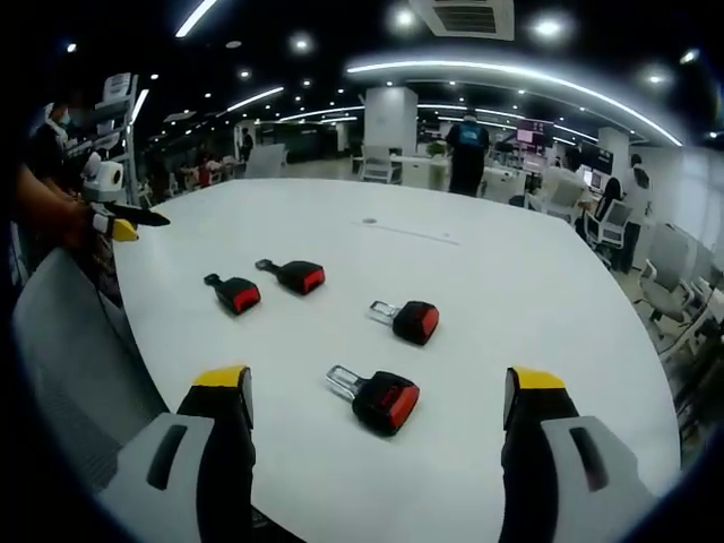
Report the depth value at the surface at (393,126).
about 4.77 m
Which object, the surface at (316,309) or the surface at (476,138), has more distance to the camera?
the surface at (476,138)
How much distance separates the camera from the surface at (516,371)?
about 0.07 m
